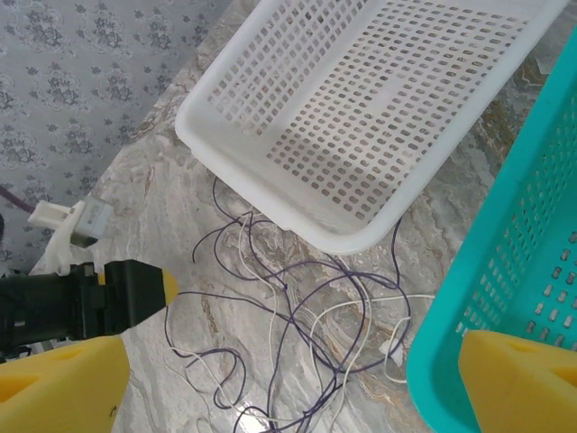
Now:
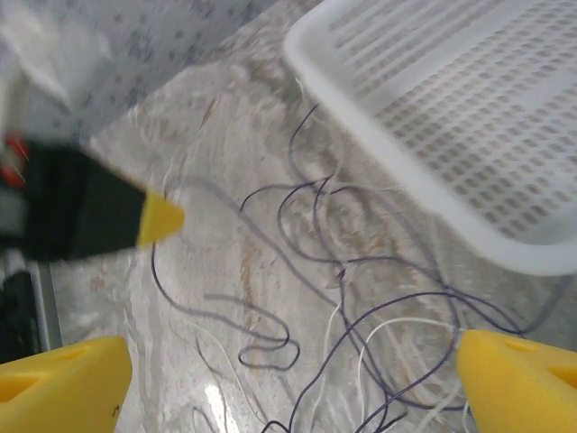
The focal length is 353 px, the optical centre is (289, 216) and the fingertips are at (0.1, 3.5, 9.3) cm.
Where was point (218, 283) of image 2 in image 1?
[188, 321]
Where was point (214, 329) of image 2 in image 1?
[194, 356]
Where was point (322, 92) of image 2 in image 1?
[206, 160]
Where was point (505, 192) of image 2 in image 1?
[371, 185]
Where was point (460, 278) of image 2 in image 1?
[354, 261]
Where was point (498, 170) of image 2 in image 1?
[363, 169]
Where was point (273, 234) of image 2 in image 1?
[219, 268]
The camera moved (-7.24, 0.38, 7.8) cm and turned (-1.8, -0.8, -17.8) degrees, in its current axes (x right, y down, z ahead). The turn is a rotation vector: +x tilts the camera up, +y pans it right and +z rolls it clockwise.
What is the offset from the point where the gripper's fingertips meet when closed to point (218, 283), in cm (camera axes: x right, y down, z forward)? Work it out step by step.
In image 1: (188, 321)
Lens distortion: small
Corrected for the turn = (188, 321) rotated by (1.8, 0.8, 17.8) degrees = (169, 274)
Disparity in x = 169 - 218 = -49 px
Pixels from centre = 169 - 289 = -120 px
Depth = (focal length · move right - pixels from centre · move ahead) / disparity = (353 · (-7.24) - (-120) · 7.8) / (-49) = (-2555.72 - (-936)) / (-49) = -1619.72 / (-49) = 33.1 cm
Right of the camera = (x - centre x) · depth / focal length = (218 - 289) · 33.1 / 353 = -6.7 cm
Down from the camera = (y - centre y) · depth / focal length = (283 - 216) · 33.1 / 353 = 6.3 cm
Offset = (right, down, depth) - fingertips = (-6.7, 6.3, 33.1) - (0.1, 3.5, 9.3) = (-6.8, 2.8, 23.8) cm
Would closing now pinch that exact spot? no
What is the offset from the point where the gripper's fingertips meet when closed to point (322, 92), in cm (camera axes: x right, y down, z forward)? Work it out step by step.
In image 1: (206, 160)
Lens distortion: small
Corrected for the turn = (206, 160) rotated by (1.8, 0.8, 17.8) degrees = (233, 127)
Disparity in x = 233 - 322 = -89 px
Pixels from centre = 233 - 289 = -56 px
Depth = (focal length · move right - pixels from centre · move ahead) / disparity = (353 · (-7.24) - (-56) · 7.8) / (-89) = (-2555.72 - (-436.8)) / (-89) = -2118.92 / (-89) = 23.8 cm
Right of the camera = (x - centre x) · depth / focal length = (322 - 289) · 23.8 / 353 = 2.2 cm
Down from the camera = (y - centre y) · depth / focal length = (92 - 216) · 23.8 / 353 = -8.4 cm
Offset = (right, down, depth) - fingertips = (2.2, -8.4, 23.8) - (0.1, 3.5, 9.3) = (2.1, -11.9, 14.5) cm
Would closing now pinch that exact spot? no
